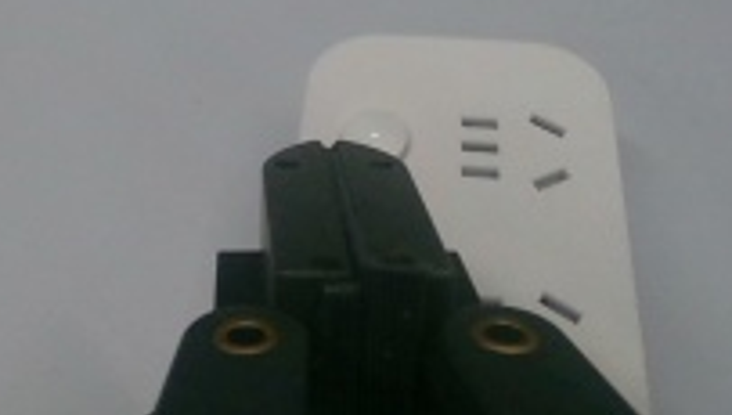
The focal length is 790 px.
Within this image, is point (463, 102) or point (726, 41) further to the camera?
point (726, 41)

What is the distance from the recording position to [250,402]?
0.062m

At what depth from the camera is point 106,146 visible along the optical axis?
8.13 inches

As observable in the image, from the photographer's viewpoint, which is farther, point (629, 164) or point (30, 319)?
point (629, 164)

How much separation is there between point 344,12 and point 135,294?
0.106 metres

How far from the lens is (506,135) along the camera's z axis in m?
0.174

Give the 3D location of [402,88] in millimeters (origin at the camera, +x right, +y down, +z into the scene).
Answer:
(8, -27, 180)

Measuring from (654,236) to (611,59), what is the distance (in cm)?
5.6

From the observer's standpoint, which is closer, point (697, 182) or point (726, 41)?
point (697, 182)

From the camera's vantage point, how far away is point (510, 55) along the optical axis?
0.186 m

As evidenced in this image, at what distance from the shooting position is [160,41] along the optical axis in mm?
227

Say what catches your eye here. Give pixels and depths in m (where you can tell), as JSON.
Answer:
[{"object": "round button", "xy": [376, 135]}, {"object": "strip", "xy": [542, 214], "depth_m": 0.165}]

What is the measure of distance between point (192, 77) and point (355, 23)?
51mm

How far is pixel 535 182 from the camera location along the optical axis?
0.553 ft

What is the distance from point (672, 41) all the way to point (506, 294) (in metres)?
0.116

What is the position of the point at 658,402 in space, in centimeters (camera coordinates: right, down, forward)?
(6.1, 4.1, 18.0)

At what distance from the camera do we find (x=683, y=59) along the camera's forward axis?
230mm

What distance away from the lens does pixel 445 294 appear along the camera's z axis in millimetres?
76
